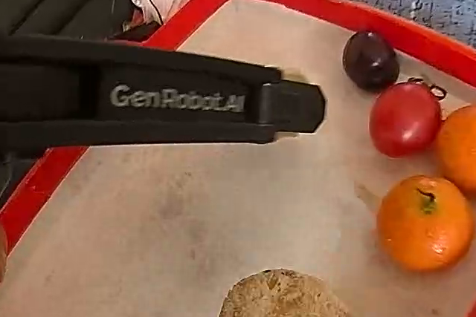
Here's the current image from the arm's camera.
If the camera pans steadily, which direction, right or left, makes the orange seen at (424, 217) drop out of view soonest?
left

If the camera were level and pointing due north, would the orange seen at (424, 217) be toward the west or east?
east

